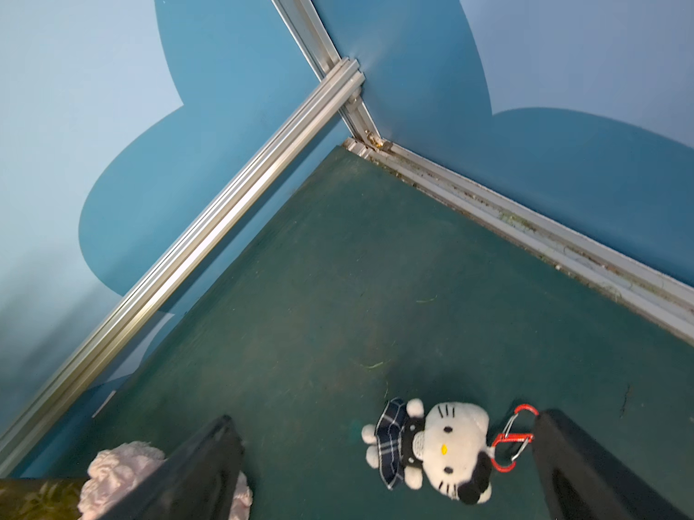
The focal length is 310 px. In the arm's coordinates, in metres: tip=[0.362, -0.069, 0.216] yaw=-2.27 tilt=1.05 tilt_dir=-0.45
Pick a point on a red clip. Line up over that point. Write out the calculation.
Red clip: at (513, 436)
Spot straight below the gripper: (480, 449)
Offset right in the image ≈ 0.024 m
Offset up in the image ≈ 0.009 m
Image right, in the arm's axes = (cos(yaw), sin(yaw)) = (cos(-2.27), sin(-2.27)) = (-0.644, -0.765)
Image up, in the arm's axes = (-sin(yaw), cos(yaw)) = (0.765, -0.644)
Move = offset right × image right + offset up × image up = 0.024 × (-0.644, -0.765) + 0.009 × (0.765, -0.644) = (-0.009, -0.024) m
New position = tip + move = (0.362, -0.069) + (-0.009, -0.024) = (0.353, -0.093) m
Length of the move = √((-0.009)² + (-0.024)²) = 0.026 m
Lined up before moving (within 0.02 m)? 0.026 ≥ 0.02, so no
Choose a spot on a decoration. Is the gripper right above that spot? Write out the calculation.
Decoration: at (442, 449)
Spot straight below the gripper: (480, 449)
Offset right in the image ≈ -0.026 m
Offset up in the image ≈ 0.000 m
Image right, in the arm's axes = (cos(yaw), sin(yaw)) = (cos(-2.27), sin(-2.27)) = (-0.644, -0.765)
Image up, in the arm's axes = (-sin(yaw), cos(yaw)) = (0.765, -0.644)
Move = offset right × image right + offset up × image up = -0.026 × (-0.644, -0.765) + 0.000 × (0.765, -0.644) = (0.017, 0.020) m
New position = tip + move = (0.362, -0.069) + (0.017, 0.020) = (0.379, -0.049) m
Length of the move = √(0.017² + 0.020²) = 0.026 m
Lined up (within 0.02 m)? 0.026 ≥ 0.02, so no
